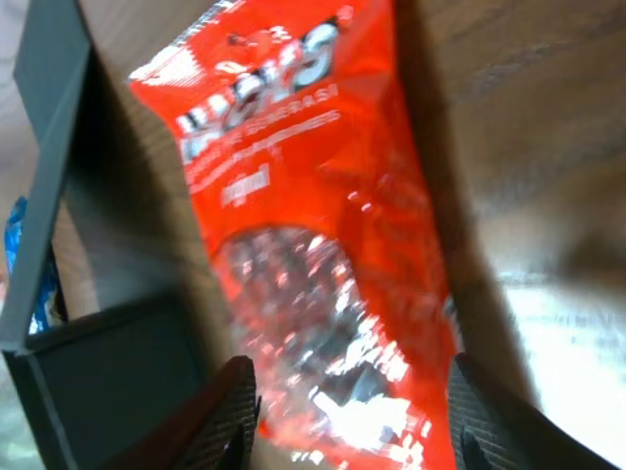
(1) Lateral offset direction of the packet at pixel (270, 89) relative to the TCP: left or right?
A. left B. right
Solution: A. left
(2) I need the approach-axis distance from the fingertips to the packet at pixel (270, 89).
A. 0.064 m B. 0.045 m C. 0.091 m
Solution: A. 0.064 m
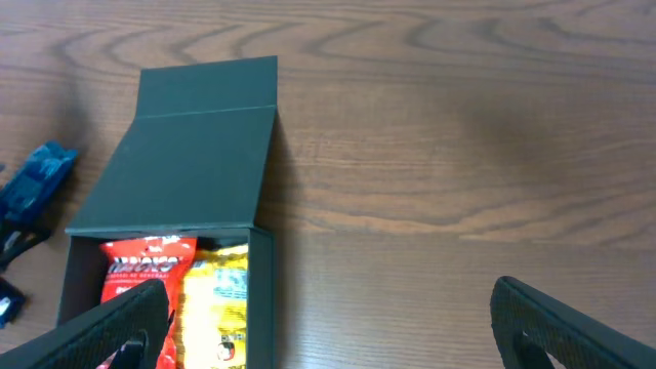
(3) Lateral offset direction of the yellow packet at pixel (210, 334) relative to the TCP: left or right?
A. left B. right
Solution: A. left
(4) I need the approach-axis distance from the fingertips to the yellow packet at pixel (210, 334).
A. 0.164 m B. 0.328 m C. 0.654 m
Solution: A. 0.164 m
